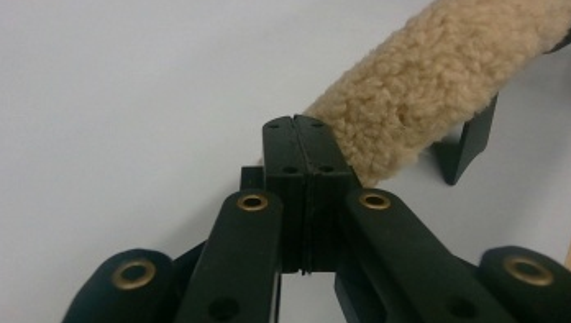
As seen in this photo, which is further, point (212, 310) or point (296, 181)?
point (296, 181)

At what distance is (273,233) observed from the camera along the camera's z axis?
7.0cm

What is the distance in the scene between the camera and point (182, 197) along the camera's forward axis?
0.180 meters

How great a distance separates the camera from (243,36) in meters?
0.275

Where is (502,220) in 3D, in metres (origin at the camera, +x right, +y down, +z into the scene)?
(0.127, 0.034, 0.213)

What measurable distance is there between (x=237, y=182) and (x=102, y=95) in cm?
10.1

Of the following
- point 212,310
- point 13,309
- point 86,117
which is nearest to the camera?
point 212,310

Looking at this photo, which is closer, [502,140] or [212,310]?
[212,310]

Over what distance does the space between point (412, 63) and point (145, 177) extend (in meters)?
0.138

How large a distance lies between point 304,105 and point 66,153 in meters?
0.145

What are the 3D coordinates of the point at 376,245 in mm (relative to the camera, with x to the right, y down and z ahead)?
(17, 15, 66)

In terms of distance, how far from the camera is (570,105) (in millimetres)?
300

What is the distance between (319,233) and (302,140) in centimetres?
2.8

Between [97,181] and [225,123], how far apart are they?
0.259ft

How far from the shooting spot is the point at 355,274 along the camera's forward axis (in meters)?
0.078

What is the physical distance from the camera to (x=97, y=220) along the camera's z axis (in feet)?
0.539

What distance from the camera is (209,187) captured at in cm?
18.7

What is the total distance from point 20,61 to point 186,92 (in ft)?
0.346

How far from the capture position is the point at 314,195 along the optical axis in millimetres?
87

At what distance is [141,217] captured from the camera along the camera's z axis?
170mm

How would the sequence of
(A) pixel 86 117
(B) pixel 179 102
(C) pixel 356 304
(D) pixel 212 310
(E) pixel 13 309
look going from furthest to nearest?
(B) pixel 179 102, (A) pixel 86 117, (E) pixel 13 309, (C) pixel 356 304, (D) pixel 212 310

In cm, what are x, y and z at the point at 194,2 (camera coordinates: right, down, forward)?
(-7.6, -13.2, 29.1)
